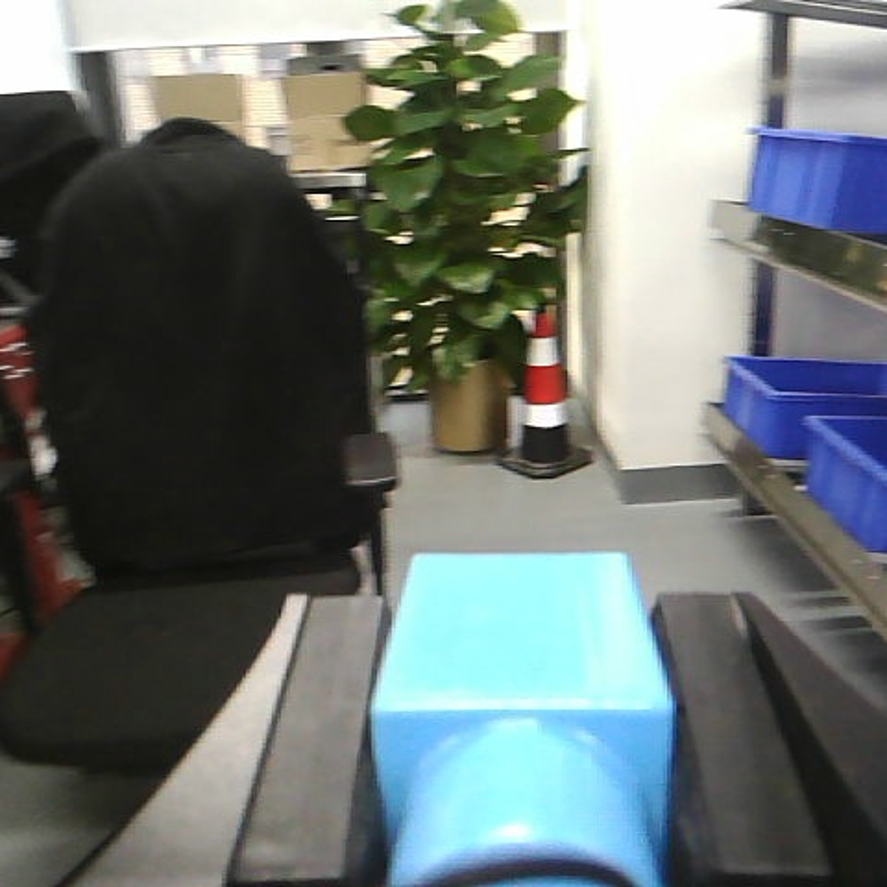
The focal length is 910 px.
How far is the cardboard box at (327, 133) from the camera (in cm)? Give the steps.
Actual size ≈ 28.0 cm
Opposite edges: (324, 75), (330, 169)
Apparent size = √((330 − 324)² + (169 − 75)²) = 94 px
Distance = focal length × actual size / apparent size = 910 × 28.0 / 94 = 271.1 cm
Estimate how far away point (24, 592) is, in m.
1.424
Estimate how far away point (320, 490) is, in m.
1.548
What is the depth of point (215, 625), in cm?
142.9
